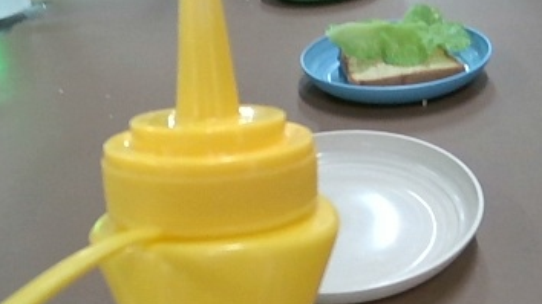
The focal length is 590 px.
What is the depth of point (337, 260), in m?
0.389
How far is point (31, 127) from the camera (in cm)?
64.0
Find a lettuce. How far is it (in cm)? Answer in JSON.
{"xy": [406, 43], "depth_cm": 60.4}
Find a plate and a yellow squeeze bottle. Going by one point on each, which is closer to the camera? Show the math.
Plate: pixel (406, 199), depth ≈ 43.4 cm
Yellow squeeze bottle: pixel (215, 298), depth ≈ 9.9 cm
Compare the depths: 9.9 < 43.4
Answer: yellow squeeze bottle
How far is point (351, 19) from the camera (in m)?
0.807
